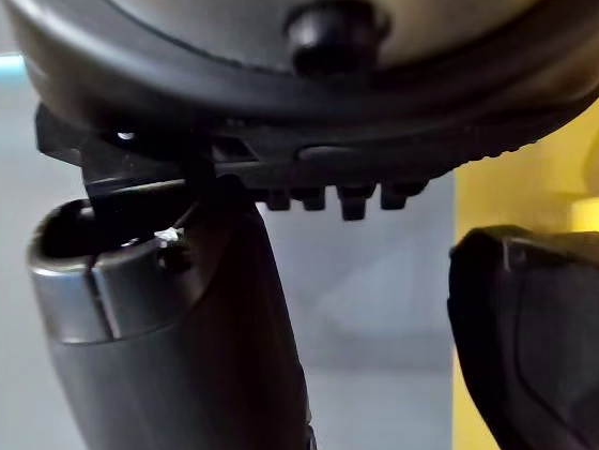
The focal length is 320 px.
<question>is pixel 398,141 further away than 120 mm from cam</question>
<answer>nope</answer>
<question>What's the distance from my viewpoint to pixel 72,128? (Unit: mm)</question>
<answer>72 mm</answer>
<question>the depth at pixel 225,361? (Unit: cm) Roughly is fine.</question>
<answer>6 cm</answer>
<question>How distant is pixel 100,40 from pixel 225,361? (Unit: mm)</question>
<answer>56 mm</answer>
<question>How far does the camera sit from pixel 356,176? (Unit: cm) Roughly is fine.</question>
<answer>8 cm</answer>
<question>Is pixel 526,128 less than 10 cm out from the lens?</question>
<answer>yep</answer>
